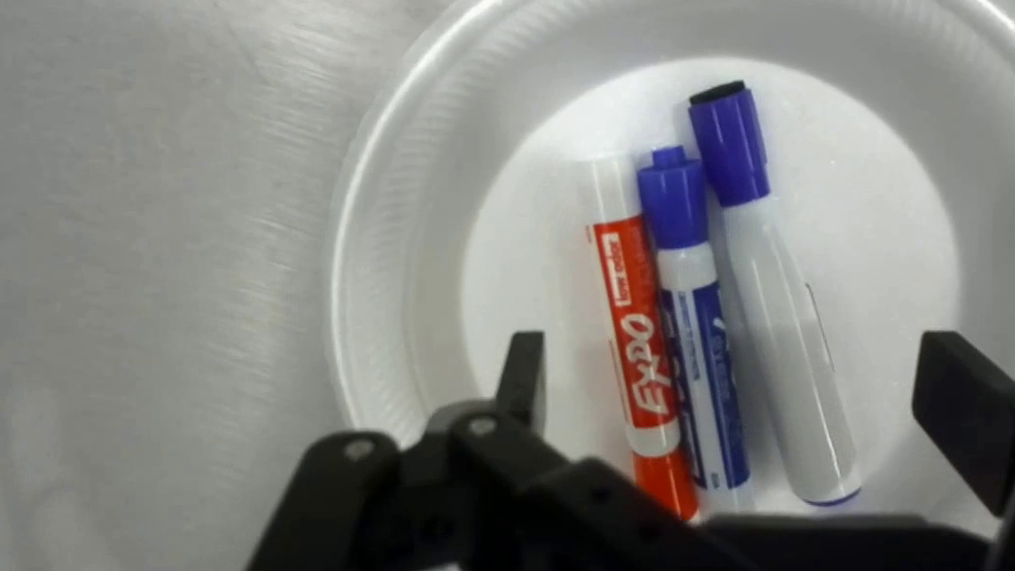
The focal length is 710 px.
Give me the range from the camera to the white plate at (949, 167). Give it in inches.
It's about 8 in away.
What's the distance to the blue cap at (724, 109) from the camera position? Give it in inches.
8 in from the camera.
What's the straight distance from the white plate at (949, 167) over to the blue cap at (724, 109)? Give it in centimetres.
Around 7 cm, point to point.
